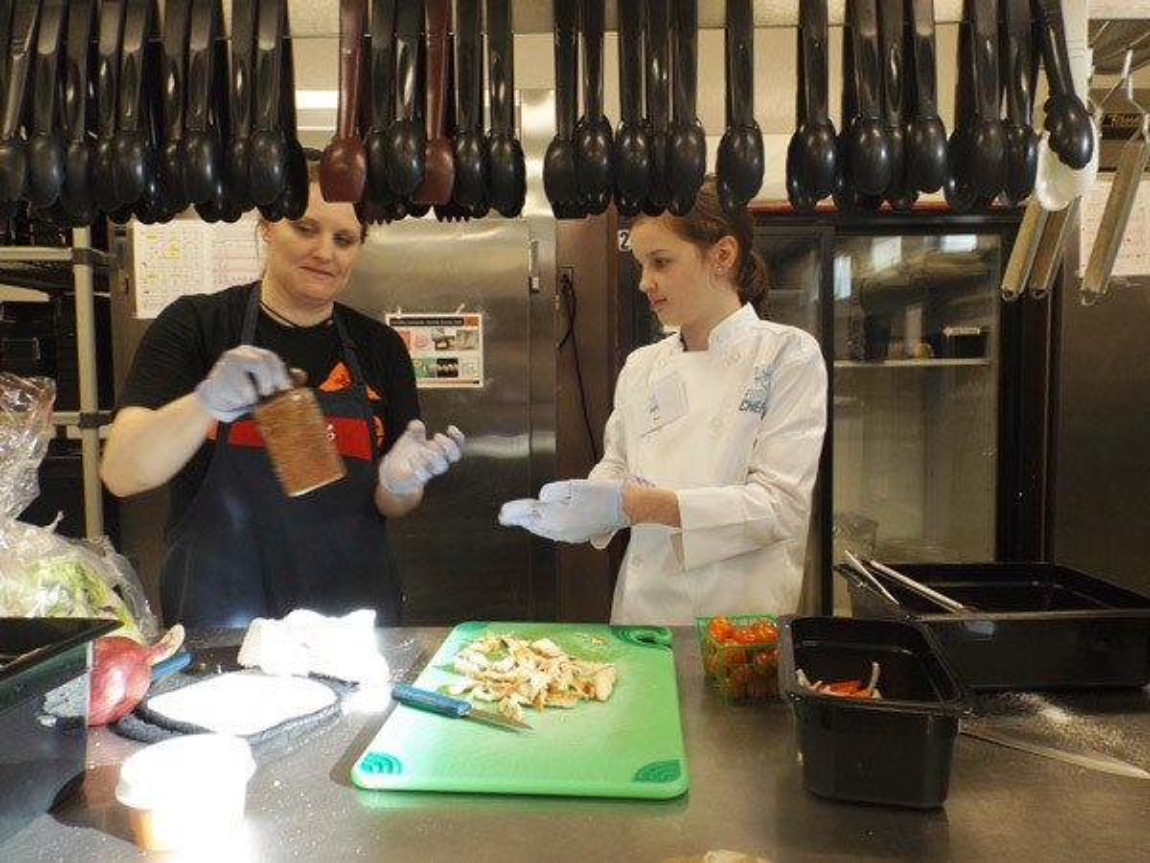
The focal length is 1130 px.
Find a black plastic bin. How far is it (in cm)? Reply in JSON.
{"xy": [873, 725], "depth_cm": 105.8}
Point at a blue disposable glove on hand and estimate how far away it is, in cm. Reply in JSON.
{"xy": [570, 511], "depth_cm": 176.6}
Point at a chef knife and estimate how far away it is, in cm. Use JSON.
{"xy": [451, 706], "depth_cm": 127.8}
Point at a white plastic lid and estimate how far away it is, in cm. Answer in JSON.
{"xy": [184, 769], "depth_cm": 101.7}
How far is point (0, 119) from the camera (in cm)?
109.4
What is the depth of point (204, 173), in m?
1.086
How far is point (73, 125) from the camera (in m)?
1.104
